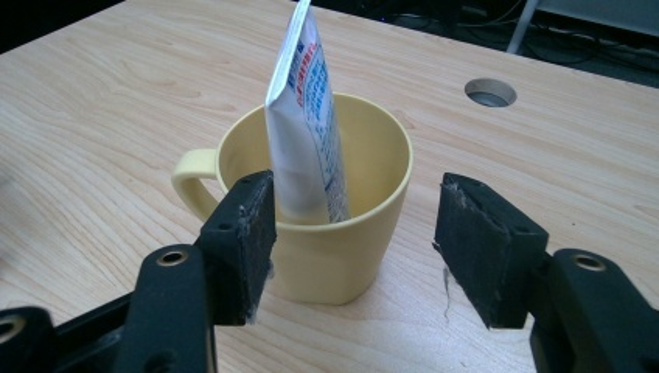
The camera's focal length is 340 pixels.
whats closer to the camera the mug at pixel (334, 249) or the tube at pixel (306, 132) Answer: tube
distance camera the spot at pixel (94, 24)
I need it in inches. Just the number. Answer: 18.8
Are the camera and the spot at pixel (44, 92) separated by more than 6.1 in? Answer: yes
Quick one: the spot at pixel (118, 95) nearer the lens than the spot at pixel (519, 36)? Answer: yes
